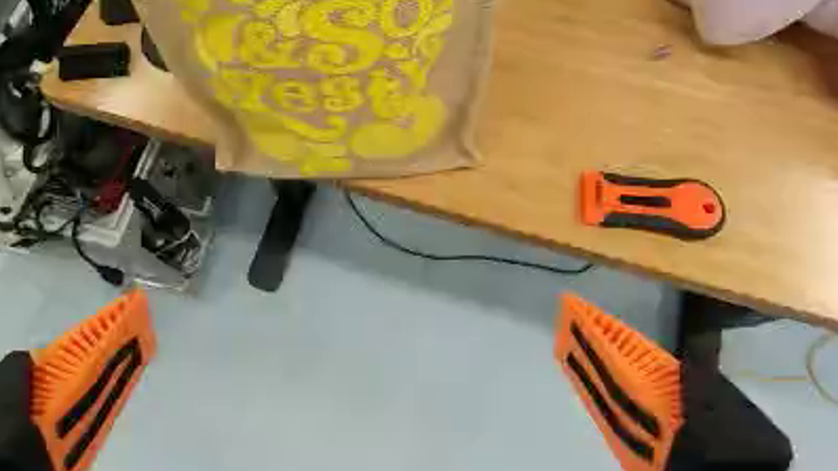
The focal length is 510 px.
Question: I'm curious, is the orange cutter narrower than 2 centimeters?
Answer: No

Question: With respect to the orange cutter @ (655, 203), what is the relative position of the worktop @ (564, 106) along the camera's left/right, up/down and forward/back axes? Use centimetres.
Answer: Left: 5.0 centimeters / up: 8.7 centimeters / forward: 5.3 centimeters

